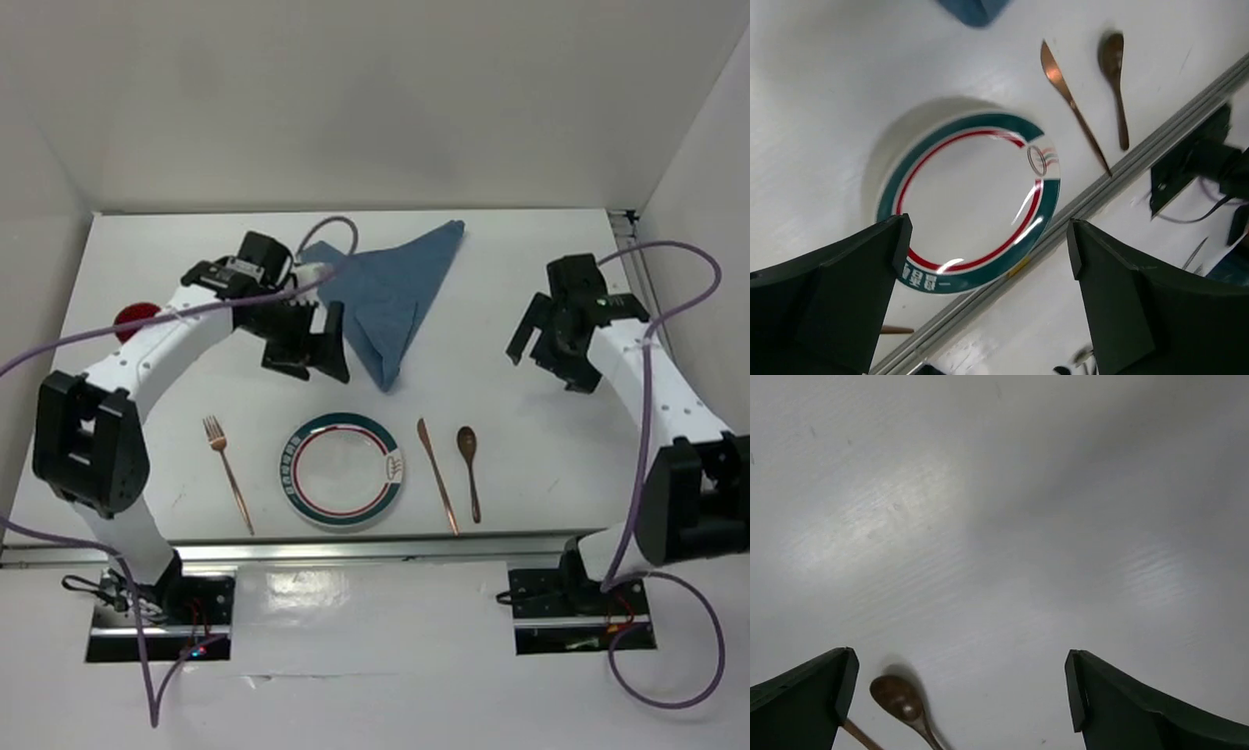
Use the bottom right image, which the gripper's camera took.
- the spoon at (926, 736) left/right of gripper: left
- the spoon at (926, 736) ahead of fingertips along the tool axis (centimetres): 4.0
